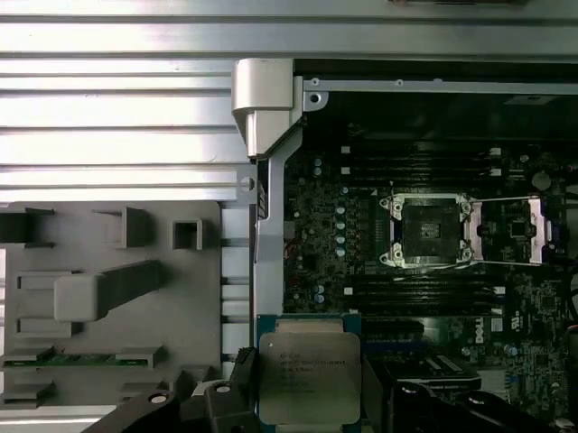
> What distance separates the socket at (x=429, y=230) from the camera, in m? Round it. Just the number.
0.36
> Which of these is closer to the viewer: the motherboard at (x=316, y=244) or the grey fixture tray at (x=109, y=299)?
grey fixture tray
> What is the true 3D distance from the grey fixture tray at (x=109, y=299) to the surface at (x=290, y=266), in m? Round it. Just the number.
0.16
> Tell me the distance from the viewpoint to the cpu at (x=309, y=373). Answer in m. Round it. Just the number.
0.15
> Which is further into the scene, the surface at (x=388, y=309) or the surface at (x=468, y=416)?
surface at (x=388, y=309)
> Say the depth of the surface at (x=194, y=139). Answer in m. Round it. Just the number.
0.38
